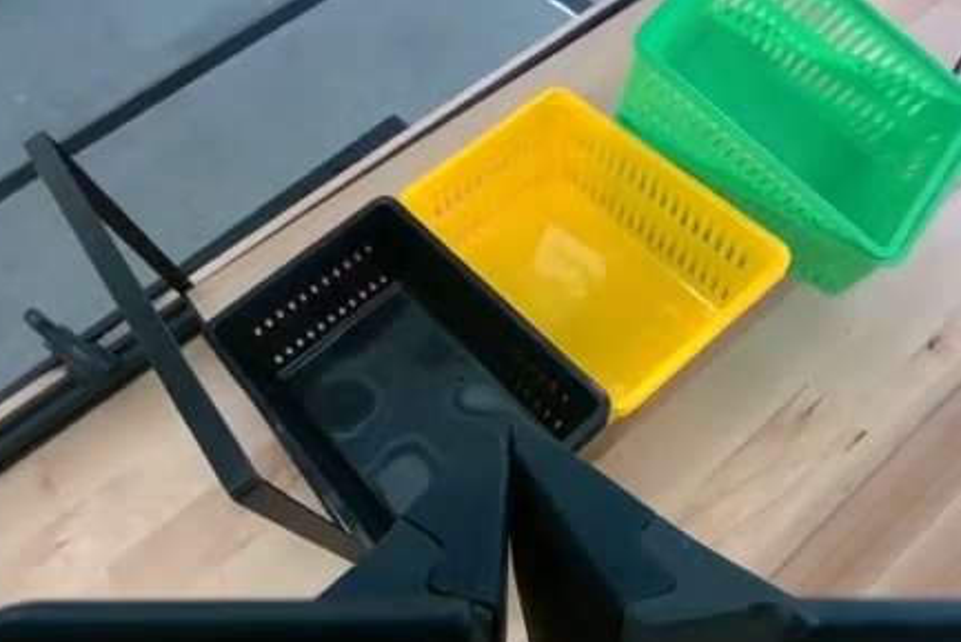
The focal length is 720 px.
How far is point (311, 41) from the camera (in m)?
1.896
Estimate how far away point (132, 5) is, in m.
2.093
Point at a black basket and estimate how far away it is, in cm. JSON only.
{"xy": [385, 360], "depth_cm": 40.9}
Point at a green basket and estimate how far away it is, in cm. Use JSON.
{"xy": [806, 61], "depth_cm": 42.1}
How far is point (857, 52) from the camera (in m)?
0.399
